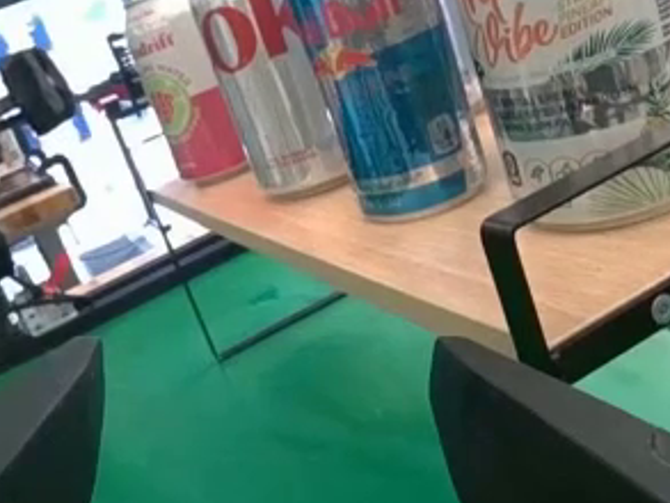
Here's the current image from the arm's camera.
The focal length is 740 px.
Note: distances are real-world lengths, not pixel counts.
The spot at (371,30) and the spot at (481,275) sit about 3.9 inches from each other.
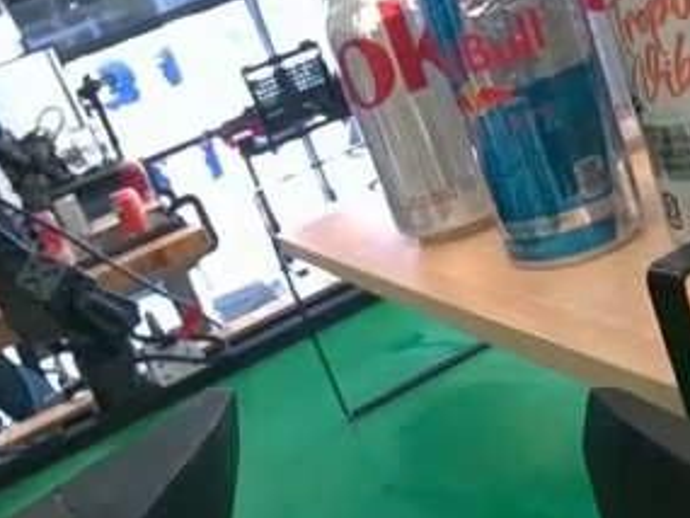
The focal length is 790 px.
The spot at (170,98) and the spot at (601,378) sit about 124.0 inches from each other.
